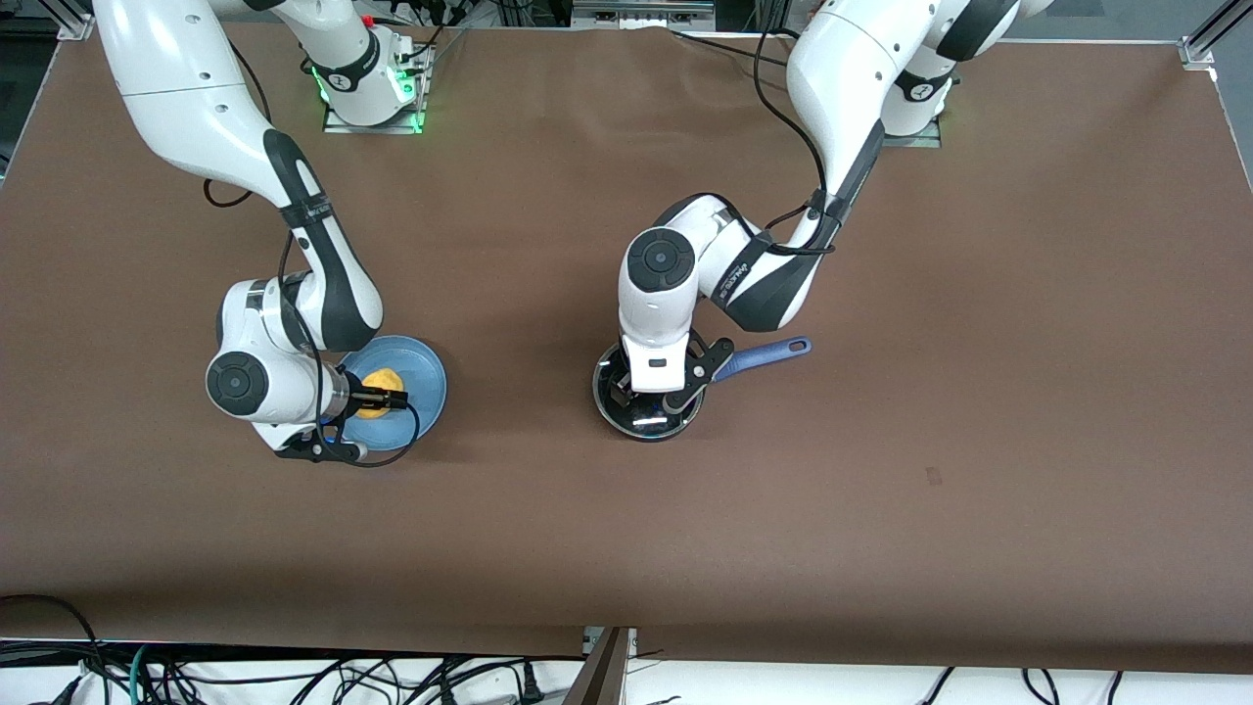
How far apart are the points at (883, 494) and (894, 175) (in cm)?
60.9
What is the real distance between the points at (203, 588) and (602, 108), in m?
1.080
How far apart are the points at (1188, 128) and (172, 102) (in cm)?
170.3
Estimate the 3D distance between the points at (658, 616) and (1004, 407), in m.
0.676
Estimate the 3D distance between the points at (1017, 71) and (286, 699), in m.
1.740
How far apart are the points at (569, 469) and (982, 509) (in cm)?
67.0
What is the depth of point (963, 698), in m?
0.946
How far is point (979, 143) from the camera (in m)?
1.245
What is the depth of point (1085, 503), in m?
1.028
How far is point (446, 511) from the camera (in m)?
1.022
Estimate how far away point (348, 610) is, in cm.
97.4
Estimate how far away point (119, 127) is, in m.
1.260
